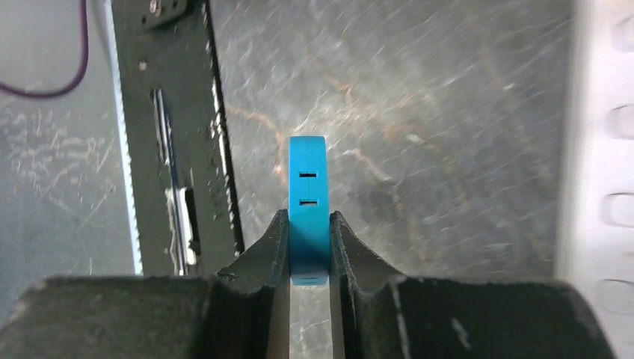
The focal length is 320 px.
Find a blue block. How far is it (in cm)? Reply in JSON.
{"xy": [309, 211], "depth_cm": 12.9}
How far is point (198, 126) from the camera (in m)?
0.292
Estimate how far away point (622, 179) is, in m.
0.153
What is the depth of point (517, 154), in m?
0.196
